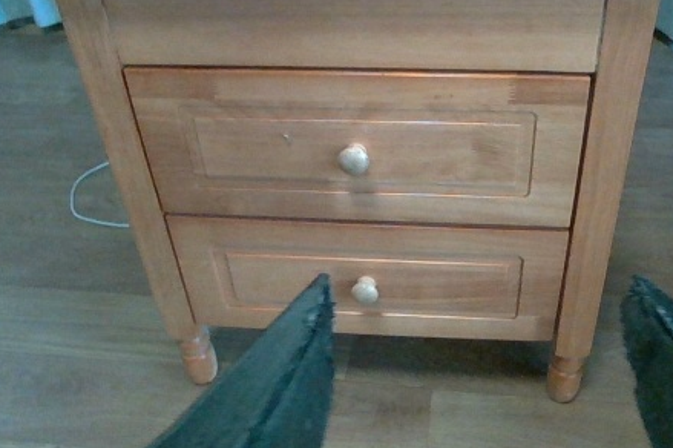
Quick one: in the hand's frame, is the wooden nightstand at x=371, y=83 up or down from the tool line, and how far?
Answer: 0.120 m down
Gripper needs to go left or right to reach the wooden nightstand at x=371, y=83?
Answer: Left
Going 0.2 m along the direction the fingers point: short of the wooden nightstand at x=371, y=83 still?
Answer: Yes
